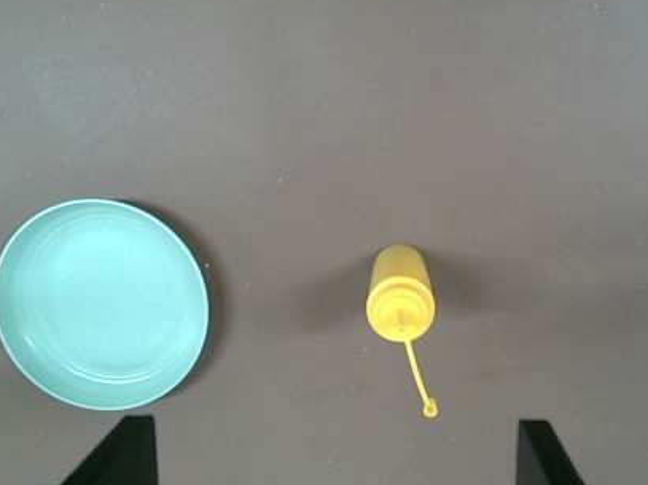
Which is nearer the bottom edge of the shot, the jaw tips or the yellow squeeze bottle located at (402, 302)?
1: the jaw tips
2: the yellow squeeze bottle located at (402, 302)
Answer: 1
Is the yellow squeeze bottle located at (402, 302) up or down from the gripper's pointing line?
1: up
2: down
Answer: 2
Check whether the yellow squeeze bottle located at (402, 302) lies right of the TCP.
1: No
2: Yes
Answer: 2
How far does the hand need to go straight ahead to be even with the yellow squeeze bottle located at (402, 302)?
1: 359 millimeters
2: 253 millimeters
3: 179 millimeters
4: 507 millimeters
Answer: 2
